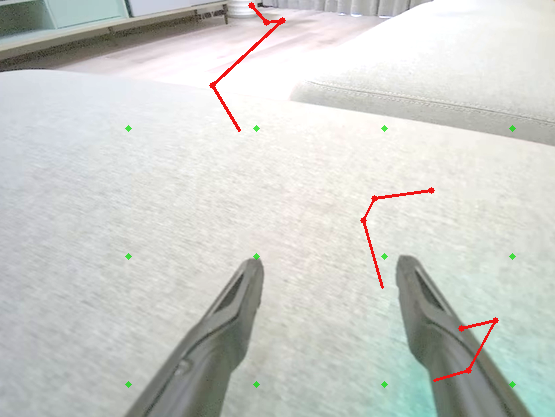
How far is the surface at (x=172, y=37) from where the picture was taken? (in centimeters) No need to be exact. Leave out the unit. 259
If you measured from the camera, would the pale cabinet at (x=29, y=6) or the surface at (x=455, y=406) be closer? surface at (x=455, y=406)
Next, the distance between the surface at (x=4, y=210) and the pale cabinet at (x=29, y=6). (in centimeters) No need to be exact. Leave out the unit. 225
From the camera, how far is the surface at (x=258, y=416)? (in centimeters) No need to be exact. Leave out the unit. 9
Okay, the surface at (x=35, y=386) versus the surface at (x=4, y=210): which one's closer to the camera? surface at (x=35, y=386)
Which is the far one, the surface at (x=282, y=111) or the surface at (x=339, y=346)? surface at (x=282, y=111)
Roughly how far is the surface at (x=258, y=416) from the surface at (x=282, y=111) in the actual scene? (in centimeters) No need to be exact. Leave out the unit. 24
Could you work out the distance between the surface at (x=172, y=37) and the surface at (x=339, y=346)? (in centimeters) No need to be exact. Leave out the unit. 289
